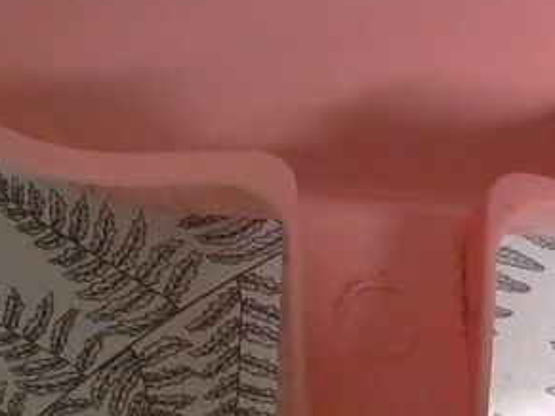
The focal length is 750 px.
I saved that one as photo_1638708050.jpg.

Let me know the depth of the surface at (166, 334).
13.9 cm.
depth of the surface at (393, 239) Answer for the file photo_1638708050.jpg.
8.7 cm.
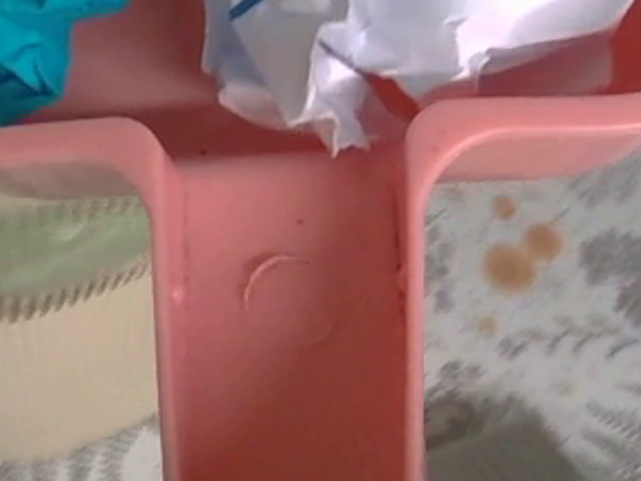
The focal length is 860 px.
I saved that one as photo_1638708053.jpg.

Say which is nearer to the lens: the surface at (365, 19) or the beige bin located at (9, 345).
The surface at (365, 19).
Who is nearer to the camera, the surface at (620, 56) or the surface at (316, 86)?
The surface at (316, 86).
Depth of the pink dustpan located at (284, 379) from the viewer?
8.5 cm.
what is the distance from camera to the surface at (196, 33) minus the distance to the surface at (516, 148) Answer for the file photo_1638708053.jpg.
3.2 cm.
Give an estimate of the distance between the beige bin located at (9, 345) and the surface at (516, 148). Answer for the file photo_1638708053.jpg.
27.5 cm.
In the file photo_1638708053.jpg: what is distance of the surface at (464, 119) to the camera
8.1 cm.
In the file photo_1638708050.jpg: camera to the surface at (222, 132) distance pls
12.8 cm.
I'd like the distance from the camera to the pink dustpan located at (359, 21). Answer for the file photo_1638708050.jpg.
12.8 cm.
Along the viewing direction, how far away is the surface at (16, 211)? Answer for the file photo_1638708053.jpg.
23.1 cm.
